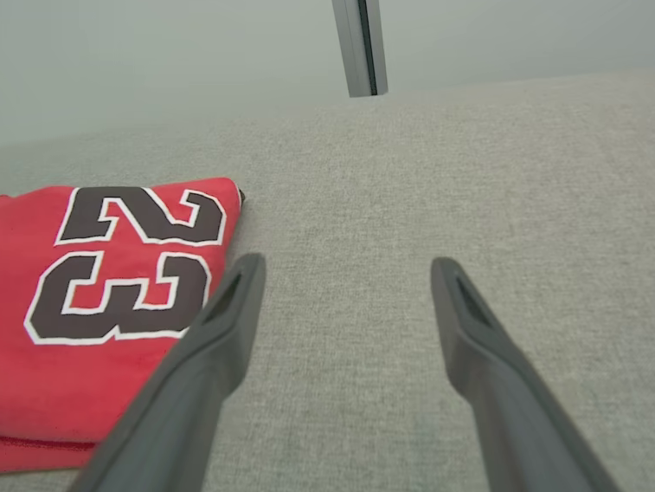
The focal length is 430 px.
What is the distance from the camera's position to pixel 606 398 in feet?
0.45

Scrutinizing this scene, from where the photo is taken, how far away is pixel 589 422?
0.438ft

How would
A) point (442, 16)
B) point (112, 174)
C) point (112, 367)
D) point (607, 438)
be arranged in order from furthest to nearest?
point (442, 16), point (112, 174), point (112, 367), point (607, 438)

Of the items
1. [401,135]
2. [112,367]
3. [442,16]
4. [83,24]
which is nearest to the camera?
[112,367]

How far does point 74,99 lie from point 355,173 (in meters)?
0.72

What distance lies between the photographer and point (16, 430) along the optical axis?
160 millimetres

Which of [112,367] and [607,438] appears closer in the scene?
[607,438]

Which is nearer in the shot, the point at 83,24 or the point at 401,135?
the point at 401,135

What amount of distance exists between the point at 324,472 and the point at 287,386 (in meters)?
0.04

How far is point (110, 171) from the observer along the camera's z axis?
353 millimetres

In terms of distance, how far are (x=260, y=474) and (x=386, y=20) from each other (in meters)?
0.62

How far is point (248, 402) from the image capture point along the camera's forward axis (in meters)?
0.17

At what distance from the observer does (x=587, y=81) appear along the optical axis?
33.0 centimetres

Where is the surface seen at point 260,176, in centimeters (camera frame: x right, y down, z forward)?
(-4.5, -4.7, 29.1)

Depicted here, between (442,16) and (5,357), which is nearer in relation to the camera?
(5,357)

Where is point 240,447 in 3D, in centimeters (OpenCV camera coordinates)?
(-3.1, 7.2, 15.4)

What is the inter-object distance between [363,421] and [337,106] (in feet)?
0.97

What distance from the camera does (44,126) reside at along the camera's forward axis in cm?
82.7

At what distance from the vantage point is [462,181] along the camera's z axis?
0.24 meters

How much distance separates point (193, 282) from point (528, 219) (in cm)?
16.1

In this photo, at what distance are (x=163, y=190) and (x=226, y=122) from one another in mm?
197

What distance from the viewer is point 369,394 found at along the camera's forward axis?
15.7 cm

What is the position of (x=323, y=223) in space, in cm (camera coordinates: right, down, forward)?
(-0.2, -1.3, 23.6)
